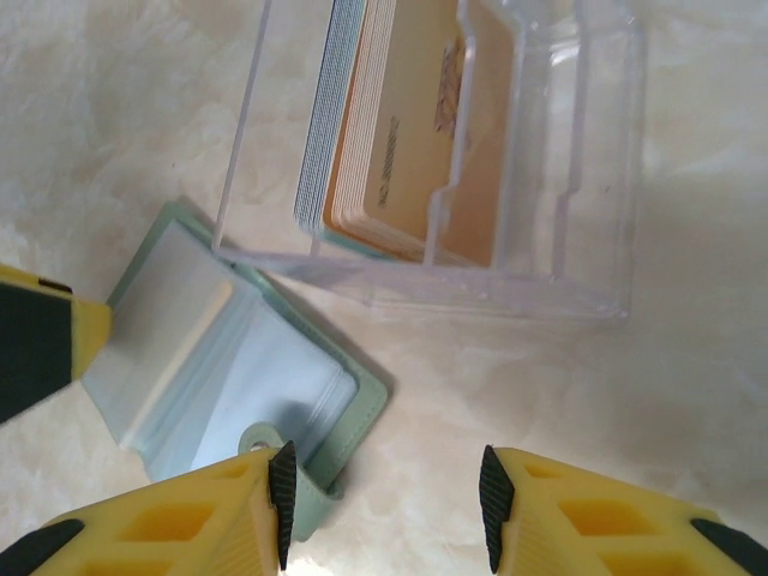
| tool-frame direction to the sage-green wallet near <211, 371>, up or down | Down. |
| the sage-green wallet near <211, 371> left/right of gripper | Left. |
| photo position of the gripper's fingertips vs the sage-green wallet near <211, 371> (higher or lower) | Lower. |
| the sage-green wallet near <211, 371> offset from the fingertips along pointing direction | 10.2 cm. |
